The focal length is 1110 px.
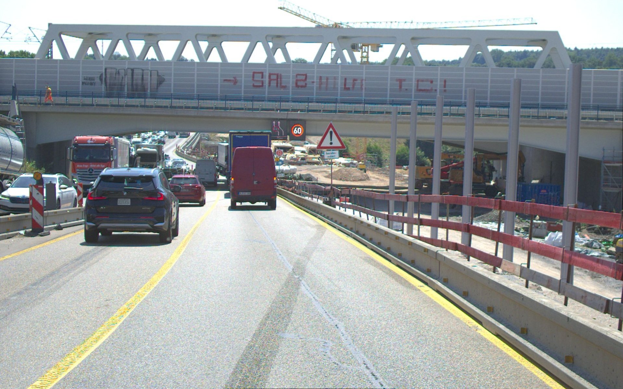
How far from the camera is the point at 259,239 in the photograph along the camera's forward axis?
2526cm

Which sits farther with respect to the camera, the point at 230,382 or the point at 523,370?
the point at 523,370

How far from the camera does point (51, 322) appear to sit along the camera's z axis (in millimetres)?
11230

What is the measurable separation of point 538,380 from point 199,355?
2.80 metres

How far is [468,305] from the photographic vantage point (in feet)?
41.2

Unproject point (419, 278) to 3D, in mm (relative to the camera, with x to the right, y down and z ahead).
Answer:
(1611, 1282, 16301)

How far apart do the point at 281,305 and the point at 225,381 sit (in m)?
4.76

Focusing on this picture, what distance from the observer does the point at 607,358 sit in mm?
7396

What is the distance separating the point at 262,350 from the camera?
9.62 m

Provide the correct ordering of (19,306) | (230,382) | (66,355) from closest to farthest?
(230,382) → (66,355) → (19,306)

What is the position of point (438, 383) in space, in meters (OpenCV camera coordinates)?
(0.95, 1.41, 8.16)

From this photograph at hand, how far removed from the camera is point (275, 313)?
39.7 feet

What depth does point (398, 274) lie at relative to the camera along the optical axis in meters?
16.8

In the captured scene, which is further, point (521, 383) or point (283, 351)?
point (283, 351)

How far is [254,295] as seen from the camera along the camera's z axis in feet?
45.7

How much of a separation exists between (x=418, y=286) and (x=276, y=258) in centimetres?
529

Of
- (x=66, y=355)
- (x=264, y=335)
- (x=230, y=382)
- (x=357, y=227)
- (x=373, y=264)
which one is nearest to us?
(x=230, y=382)

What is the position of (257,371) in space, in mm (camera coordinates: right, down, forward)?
(-404, 1395, 8606)

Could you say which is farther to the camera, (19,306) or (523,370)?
(19,306)

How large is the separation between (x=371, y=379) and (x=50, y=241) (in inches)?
651

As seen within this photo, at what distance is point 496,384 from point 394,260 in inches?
450

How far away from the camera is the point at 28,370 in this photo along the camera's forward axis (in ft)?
27.8

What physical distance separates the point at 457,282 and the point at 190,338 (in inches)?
175
